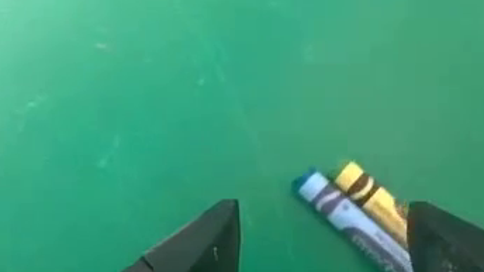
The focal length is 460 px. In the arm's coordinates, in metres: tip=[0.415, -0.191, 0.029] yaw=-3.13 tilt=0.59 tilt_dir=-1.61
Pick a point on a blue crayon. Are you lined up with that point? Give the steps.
Blue crayon: at (313, 186)
Where the gripper would land: (314, 227)
Gap right in the picture ≈ 0.000 m
Gap up in the picture ≈ 0.012 m
Picture right, in the arm's axes = (cos(yaw), sin(yaw)) = (cos(-3.13), sin(-3.13)) = (-1.000, -0.012)
Picture up, in the arm's axes = (-sin(yaw), cos(yaw)) = (0.012, -1.000)
Move = gap right · picture right + gap up · picture up = 0.000 · (-1.000, -0.012) + 0.012 · (0.012, -1.000) = (0.000, -0.012) m
Goal = tip + move = (0.415, -0.191) + (0.000, -0.012) = (0.415, -0.203) m
Length of the move = √(0.000² + (-0.012)²) = 0.012 m
Lined up (within 0.02 m)? 0.012 < 0.02, so yes
